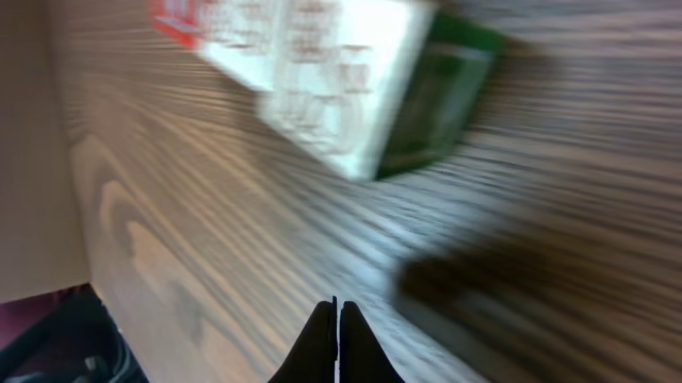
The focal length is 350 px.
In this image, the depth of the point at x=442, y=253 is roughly 86 mm.
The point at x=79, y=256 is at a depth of 449 mm.
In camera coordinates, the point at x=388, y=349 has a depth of 105 mm.
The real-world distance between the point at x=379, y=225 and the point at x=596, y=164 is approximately 52 mm.
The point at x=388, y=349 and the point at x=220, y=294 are 111 mm apart.
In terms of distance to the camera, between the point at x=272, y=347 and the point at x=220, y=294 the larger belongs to the point at x=220, y=294.
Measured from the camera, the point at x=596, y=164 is 61 mm away.
